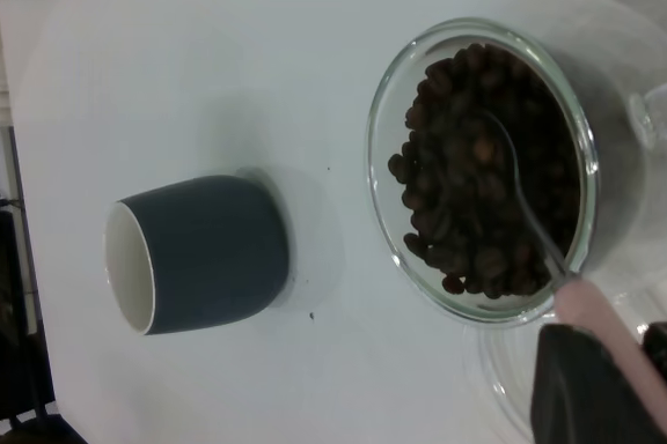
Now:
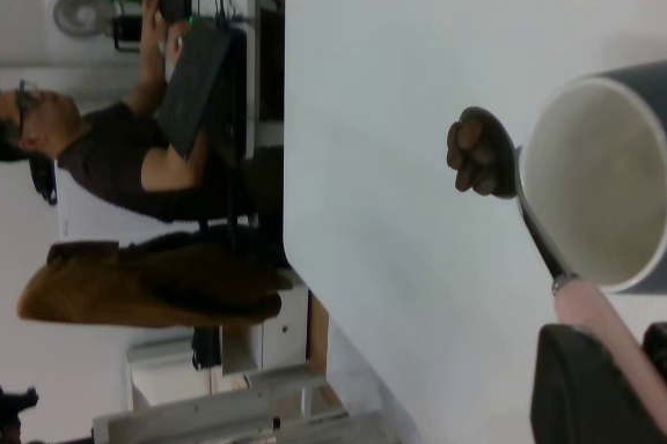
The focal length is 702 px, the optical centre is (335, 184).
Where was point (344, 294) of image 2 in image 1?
[100, 426]
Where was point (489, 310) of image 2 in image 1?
[179, 394]
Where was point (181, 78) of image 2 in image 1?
out of view
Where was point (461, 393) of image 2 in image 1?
out of view
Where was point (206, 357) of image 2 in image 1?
out of view
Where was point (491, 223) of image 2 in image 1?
hidden
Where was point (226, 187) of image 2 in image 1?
[23, 370]
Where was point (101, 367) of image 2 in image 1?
out of view
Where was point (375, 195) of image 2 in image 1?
[103, 329]
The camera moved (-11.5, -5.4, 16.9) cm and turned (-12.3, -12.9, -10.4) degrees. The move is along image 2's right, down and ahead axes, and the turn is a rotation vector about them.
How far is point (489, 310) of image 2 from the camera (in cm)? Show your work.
Match in image 1: (179, 394)
Lens distortion: small
Corrected for the turn = (179, 394) rotated by (12.3, 12.9, 10.4) degrees = (322, 219)
Shift in x = 322 - 489 = -167 px
Pixels from centre = 322 - 335 = -13 px
Depth = (focal length * move right - pixels from centre * move ahead) / shift = (702 * (-11.5) - (-13) * 16.9) / (-167) = (-8073 - (-219.7)) / (-167) = -7853.3 / (-167) = 47.0 cm
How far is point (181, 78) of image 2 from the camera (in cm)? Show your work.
Match in image 1: out of view, so can't triangulate
Depth by eye ~ 140.8 cm
